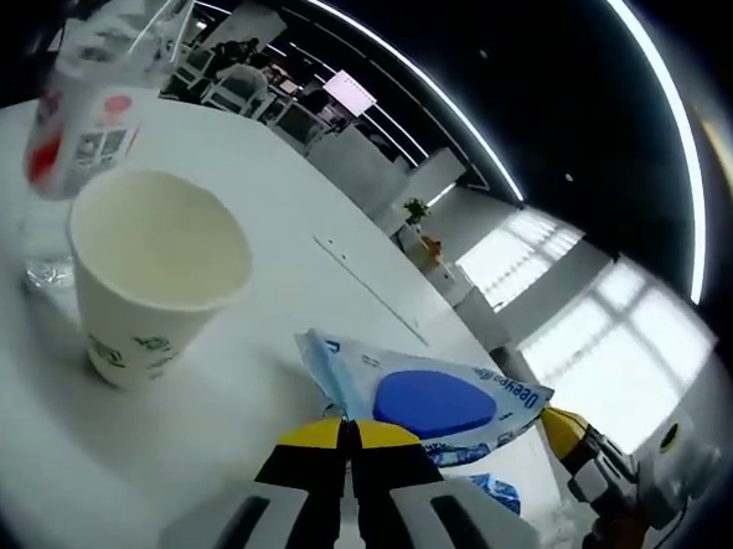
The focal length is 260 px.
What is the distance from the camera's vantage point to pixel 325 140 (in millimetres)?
1138

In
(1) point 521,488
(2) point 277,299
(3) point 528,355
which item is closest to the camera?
(2) point 277,299

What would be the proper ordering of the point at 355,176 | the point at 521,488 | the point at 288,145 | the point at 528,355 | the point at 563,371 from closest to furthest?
the point at 521,488 < the point at 288,145 < the point at 355,176 < the point at 563,371 < the point at 528,355

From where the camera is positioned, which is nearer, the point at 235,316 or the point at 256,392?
the point at 256,392

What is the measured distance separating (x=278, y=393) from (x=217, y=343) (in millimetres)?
49

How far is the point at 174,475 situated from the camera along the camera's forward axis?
0.063 meters

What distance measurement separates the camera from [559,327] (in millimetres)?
1959

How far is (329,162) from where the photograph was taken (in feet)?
3.825

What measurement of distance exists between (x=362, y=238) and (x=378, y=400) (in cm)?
43.3

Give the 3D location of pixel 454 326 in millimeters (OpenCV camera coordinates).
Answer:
(255, 147, 719)

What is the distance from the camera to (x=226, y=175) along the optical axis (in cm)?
27.5

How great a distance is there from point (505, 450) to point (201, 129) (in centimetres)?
80.5

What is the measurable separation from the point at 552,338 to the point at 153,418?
8.811ft

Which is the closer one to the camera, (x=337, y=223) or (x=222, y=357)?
(x=222, y=357)

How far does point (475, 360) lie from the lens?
0.666 metres

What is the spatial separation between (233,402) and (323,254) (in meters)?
0.243

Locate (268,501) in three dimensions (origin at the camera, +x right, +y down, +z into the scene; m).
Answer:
(-0.025, 0.057, 0.044)

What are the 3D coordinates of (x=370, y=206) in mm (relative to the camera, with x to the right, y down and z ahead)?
(19, -334, 1259)

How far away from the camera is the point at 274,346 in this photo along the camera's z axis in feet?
0.560

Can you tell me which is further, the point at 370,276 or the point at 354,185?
the point at 354,185

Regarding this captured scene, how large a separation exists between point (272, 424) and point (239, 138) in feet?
1.574

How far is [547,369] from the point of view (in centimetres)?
177.3

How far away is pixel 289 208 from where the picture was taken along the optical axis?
359 mm
